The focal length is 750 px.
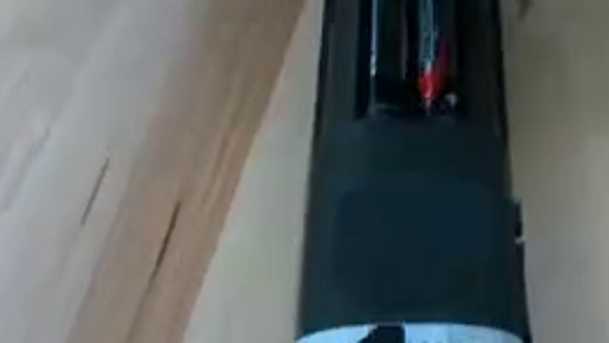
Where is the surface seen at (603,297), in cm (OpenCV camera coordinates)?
(5.9, 2.5, 14.0)

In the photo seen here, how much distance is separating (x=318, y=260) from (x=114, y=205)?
55 mm

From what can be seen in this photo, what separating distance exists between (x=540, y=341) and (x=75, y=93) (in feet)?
0.39

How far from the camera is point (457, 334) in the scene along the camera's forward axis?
0.381ft

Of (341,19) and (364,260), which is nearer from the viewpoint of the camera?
(364,260)

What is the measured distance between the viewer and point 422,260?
12.4 cm

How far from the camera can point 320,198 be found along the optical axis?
0.14m

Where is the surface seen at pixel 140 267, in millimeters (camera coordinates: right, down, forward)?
(-32, 19, 158)

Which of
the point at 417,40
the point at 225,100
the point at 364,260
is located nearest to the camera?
the point at 364,260

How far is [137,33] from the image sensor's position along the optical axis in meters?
0.20

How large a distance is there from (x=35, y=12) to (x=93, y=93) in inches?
1.28

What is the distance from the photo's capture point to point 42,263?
0.529ft

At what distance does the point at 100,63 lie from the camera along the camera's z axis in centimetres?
19.0

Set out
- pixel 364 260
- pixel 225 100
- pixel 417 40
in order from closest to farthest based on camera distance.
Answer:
1. pixel 364 260
2. pixel 417 40
3. pixel 225 100

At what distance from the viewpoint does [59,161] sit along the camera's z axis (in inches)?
6.90

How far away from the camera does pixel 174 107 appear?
0.18m

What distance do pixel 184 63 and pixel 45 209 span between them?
0.05 m

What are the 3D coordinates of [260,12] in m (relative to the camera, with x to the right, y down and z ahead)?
(-0.010, -0.039, 0.195)

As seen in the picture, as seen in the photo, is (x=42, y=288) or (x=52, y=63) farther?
(x=52, y=63)

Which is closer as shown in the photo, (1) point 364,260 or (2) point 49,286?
(1) point 364,260

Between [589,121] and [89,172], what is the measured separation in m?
0.11

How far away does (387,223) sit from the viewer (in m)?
0.13

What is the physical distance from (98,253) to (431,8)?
0.08 meters
